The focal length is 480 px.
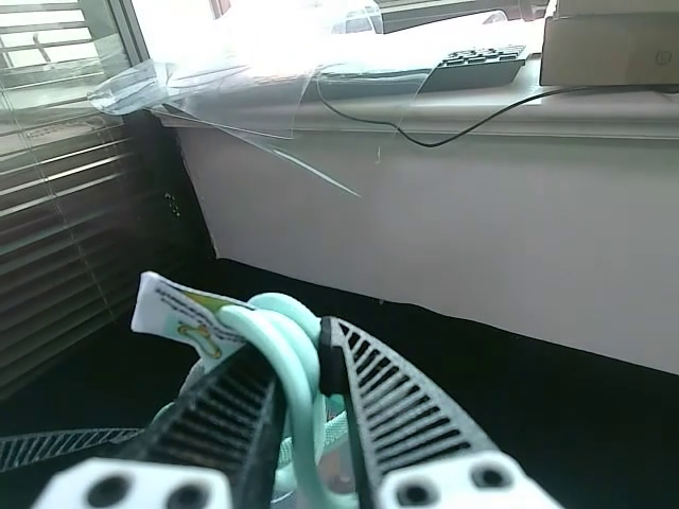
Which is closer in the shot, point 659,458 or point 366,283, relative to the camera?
point 659,458

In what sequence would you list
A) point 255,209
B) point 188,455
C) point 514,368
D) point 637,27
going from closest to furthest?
point 188,455 → point 637,27 → point 514,368 → point 255,209

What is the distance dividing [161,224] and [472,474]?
2.724 feet

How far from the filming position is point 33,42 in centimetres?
65.1

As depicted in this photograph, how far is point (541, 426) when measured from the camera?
45.9 centimetres

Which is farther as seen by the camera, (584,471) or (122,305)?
(122,305)

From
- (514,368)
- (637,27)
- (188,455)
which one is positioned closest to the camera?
(188,455)

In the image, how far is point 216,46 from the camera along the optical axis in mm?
727

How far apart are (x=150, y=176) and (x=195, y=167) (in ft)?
0.256

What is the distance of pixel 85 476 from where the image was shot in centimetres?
7.5

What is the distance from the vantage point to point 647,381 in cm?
47.8

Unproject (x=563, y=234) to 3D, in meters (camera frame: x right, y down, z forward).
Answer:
(0.221, -0.014, 0.467)

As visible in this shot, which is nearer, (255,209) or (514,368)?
(514,368)

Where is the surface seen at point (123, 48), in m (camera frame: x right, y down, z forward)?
(-0.327, -0.310, 0.746)

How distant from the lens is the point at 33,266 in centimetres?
69.1

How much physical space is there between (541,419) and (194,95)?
565 millimetres

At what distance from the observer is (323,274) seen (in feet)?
2.441

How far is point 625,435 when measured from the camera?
43.2 centimetres

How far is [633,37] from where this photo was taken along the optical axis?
360mm

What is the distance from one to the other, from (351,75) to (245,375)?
490mm

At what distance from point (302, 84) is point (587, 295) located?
0.391 m

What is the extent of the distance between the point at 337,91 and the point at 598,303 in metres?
0.360

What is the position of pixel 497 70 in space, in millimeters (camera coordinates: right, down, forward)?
(156, -173, 467)
